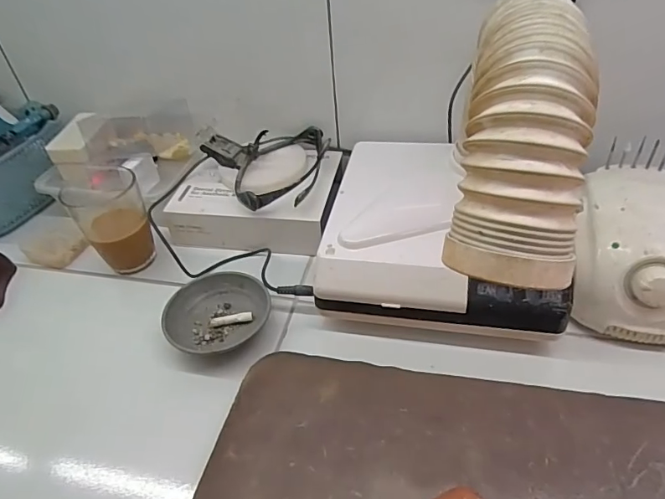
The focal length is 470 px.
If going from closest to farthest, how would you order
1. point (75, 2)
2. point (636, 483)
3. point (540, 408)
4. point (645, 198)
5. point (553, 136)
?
point (553, 136) < point (636, 483) < point (540, 408) < point (645, 198) < point (75, 2)

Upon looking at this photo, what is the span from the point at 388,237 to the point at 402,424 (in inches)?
5.63

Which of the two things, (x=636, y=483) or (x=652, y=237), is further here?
(x=652, y=237)

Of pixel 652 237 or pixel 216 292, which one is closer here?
pixel 652 237

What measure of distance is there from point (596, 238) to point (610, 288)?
40 millimetres

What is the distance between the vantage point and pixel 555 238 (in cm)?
21.3

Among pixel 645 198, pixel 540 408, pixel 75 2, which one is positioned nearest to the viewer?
pixel 540 408

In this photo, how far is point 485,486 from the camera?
0.294 metres

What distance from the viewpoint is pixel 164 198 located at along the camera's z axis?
0.486 m

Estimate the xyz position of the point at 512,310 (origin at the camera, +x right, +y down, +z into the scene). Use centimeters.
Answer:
(13.1, 4.4, 34.1)

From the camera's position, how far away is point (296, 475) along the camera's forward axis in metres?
0.307

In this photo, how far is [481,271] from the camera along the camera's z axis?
0.219 meters

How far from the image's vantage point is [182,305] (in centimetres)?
41.0

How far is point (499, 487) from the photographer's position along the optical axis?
293 millimetres

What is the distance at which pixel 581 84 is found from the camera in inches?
8.28

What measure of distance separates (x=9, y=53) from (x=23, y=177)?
157 millimetres

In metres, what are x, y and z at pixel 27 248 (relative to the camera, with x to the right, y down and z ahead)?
(-0.314, -0.001, 0.481)

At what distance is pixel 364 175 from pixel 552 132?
26.5 centimetres

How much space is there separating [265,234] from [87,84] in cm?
39.1

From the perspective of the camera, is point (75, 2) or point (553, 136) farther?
point (75, 2)

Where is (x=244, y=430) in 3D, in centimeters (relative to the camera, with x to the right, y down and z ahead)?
(-6.2, 12.8, 33.0)

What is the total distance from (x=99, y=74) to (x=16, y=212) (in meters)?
0.253

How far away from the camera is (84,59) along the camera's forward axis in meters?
0.645
